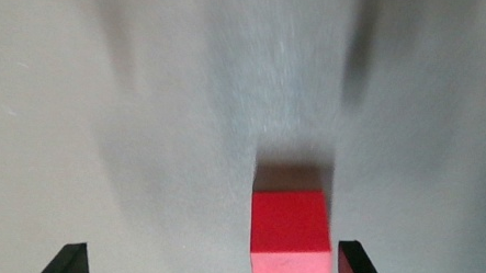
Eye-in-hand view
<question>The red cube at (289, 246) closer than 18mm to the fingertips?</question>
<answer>no</answer>
